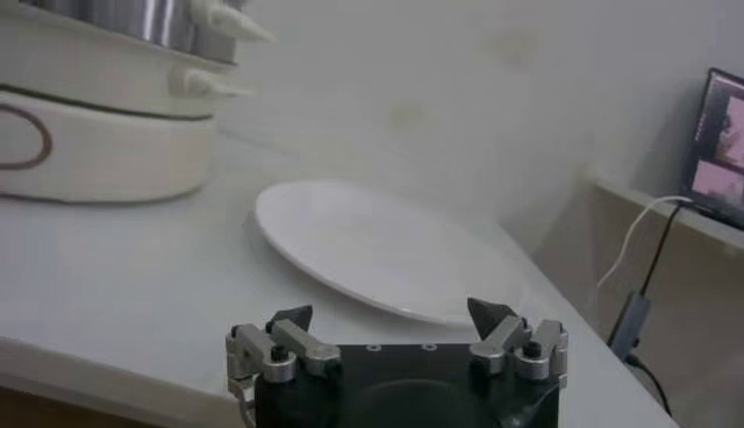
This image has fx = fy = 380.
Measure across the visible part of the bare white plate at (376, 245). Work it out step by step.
Actual size ≈ 29.1 cm
Opposite edges: (257, 199), (519, 307)
Size in the image = √((519 − 257)² + (307 − 199)²) = 283 px
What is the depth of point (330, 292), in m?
0.34
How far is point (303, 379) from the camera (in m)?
0.14
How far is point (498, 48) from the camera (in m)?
0.71
